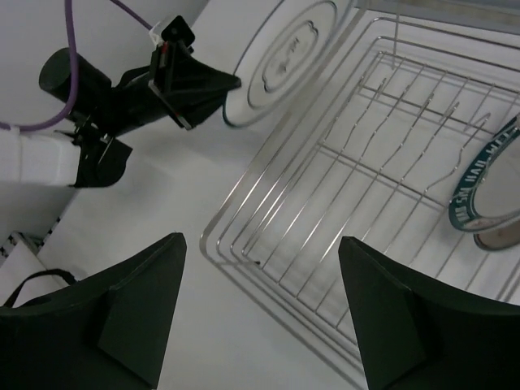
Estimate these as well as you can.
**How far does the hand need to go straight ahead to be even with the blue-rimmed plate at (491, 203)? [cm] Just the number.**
12.1

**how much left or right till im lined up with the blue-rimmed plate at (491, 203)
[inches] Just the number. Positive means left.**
-9.1

